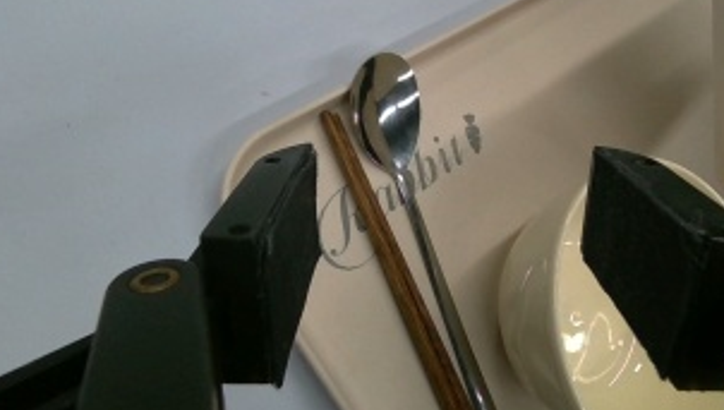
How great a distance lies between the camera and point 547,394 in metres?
0.189

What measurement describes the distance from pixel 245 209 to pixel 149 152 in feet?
0.453

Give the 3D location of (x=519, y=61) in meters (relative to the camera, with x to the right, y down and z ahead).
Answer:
(0.085, -0.078, 0.271)

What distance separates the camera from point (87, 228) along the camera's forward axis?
0.624 ft

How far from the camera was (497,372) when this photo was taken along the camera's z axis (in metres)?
0.233

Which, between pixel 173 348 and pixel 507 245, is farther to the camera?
pixel 507 245

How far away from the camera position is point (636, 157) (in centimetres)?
9.5

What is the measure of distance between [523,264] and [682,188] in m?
0.121

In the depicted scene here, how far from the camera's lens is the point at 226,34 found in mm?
221

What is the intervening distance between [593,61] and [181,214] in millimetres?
240

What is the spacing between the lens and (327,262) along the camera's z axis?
0.702ft

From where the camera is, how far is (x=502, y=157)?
0.841 feet

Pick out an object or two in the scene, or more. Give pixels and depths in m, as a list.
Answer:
- shiny steel spoon [389,118]: 0.224 m

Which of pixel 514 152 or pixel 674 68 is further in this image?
pixel 674 68

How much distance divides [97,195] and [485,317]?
166mm

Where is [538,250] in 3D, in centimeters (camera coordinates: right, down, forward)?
(6.6, 1.7, 19.1)

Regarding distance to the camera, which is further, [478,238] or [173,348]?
[478,238]

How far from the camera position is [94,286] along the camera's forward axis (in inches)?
7.38
